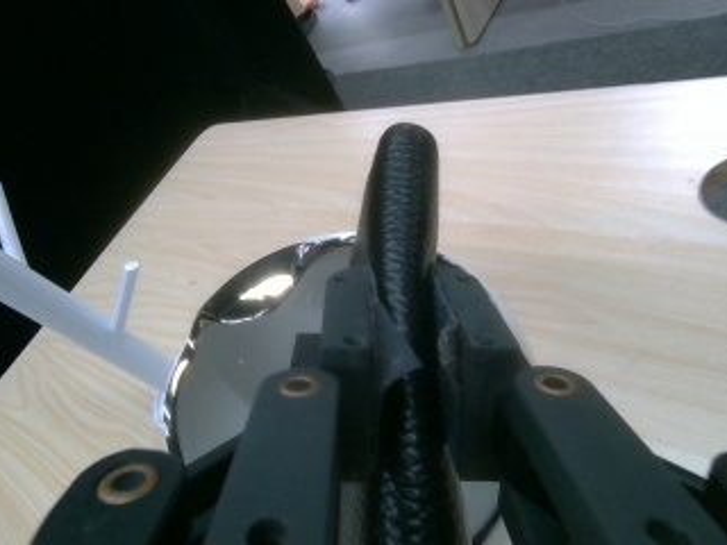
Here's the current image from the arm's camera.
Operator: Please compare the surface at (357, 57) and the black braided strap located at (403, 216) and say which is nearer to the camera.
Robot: the black braided strap located at (403, 216)
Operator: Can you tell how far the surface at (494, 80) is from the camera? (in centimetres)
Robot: 161.5 centimetres
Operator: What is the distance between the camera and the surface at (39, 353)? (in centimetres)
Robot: 45.5 centimetres
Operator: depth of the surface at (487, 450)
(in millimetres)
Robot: 78 millimetres
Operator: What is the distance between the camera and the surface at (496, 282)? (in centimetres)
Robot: 29.4 centimetres
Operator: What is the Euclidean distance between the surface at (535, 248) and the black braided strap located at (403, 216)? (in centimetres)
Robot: 19.3 centimetres
